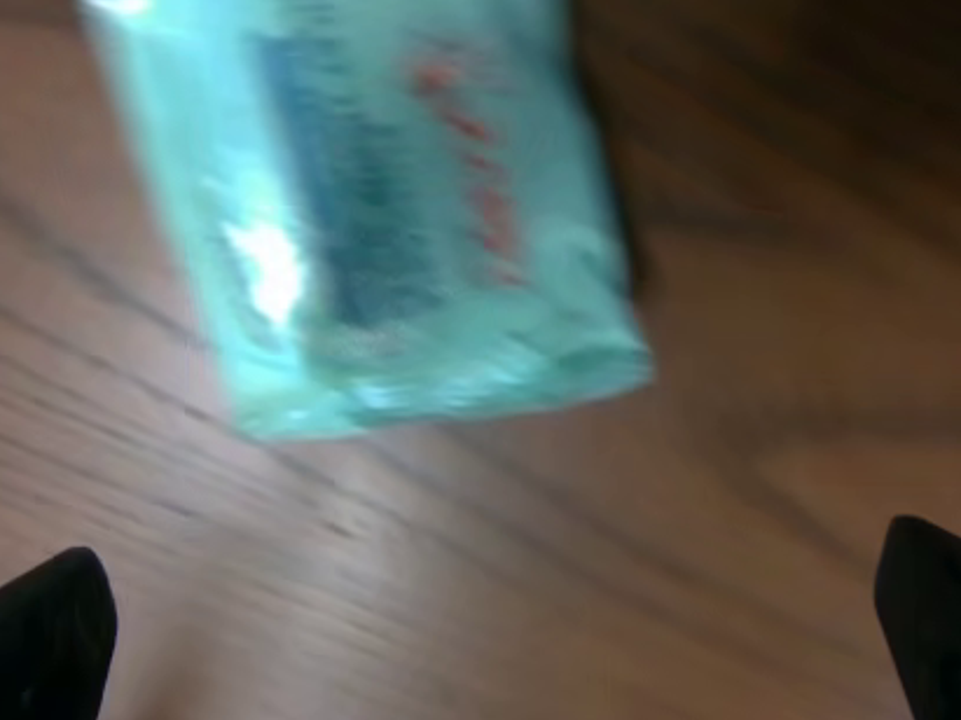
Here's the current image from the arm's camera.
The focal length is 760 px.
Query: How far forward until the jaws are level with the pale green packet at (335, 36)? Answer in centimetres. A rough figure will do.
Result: approximately 6 centimetres
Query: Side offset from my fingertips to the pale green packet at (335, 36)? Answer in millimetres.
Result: 23 millimetres left
